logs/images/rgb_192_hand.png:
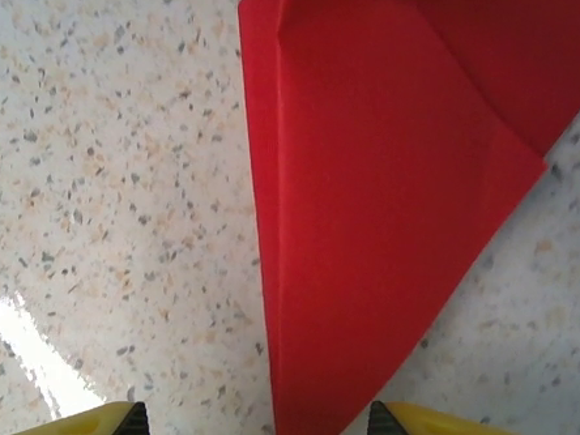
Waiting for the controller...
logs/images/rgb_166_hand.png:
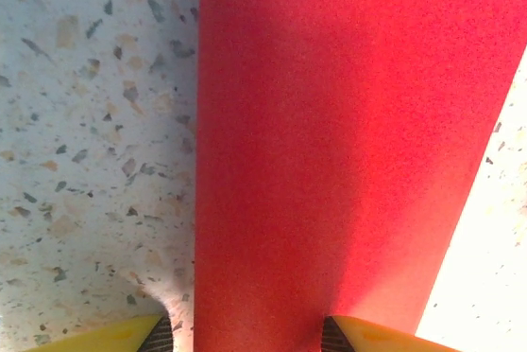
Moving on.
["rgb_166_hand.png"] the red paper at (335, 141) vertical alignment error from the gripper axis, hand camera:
Up: 4.7 centimeters
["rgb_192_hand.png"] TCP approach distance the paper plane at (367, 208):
4.5 centimeters
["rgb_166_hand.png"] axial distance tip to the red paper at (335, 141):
1.0 centimeters
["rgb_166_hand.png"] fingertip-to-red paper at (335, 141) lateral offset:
Right: 1.9 centimeters
